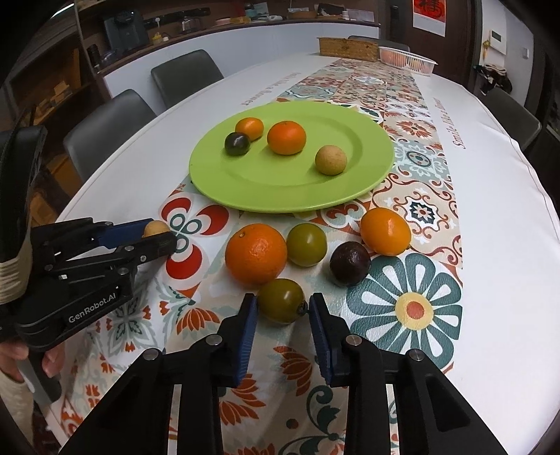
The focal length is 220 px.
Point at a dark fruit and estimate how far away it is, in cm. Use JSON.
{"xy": [350, 263], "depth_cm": 12.3}
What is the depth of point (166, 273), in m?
0.155
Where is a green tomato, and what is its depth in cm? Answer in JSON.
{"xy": [281, 304], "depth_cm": 11.0}
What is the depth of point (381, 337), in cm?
11.3
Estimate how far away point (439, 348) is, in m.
0.101
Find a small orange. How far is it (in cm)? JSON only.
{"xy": [384, 231], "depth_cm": 12.8}
